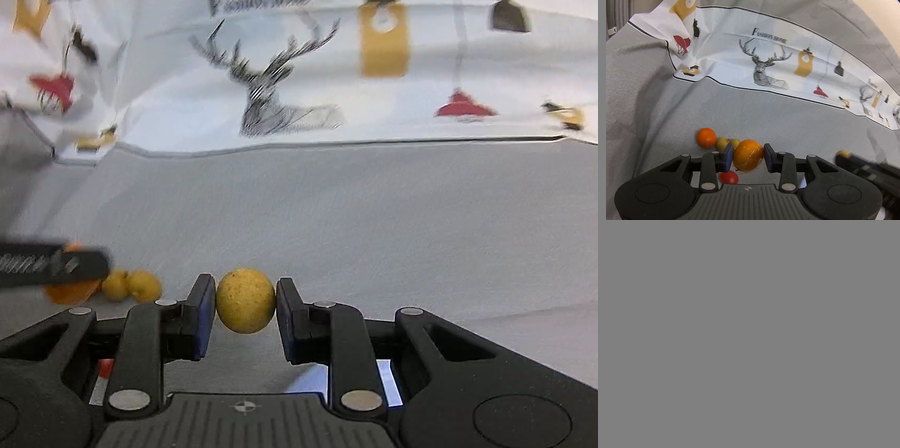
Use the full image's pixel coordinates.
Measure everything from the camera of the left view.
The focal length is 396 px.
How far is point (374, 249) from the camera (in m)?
0.320
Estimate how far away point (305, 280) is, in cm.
31.2
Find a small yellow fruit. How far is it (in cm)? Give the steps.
Position in the image: (245, 300)
Edges: (245, 266), (245, 334)
Size in the image = 334 - 266 = 68 px
Real size ≈ 2.4 cm
Distance = focal length * real size / size in the image = 396 * 2.4 / 68 = 14.0 cm
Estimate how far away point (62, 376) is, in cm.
6.2
